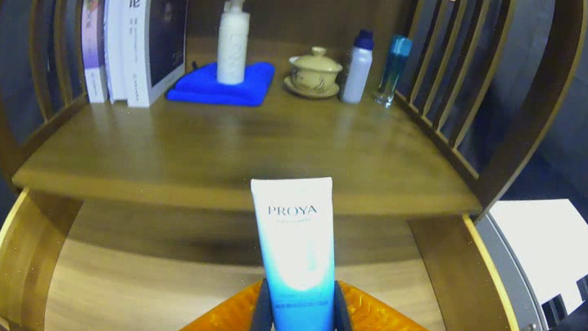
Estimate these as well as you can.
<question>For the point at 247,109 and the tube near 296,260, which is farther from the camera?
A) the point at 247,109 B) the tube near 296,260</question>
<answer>A</answer>
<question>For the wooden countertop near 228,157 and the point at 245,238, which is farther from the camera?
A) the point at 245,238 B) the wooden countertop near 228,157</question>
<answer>A</answer>
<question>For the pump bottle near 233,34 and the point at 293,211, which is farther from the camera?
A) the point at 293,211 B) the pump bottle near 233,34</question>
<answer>B</answer>
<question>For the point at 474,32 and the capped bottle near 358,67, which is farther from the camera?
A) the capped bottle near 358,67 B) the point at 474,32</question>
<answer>A</answer>
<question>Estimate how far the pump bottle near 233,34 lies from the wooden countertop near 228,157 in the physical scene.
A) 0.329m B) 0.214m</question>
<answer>B</answer>
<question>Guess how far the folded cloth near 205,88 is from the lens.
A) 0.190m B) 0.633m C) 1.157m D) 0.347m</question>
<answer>D</answer>
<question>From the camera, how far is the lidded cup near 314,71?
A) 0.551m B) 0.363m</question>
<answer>B</answer>
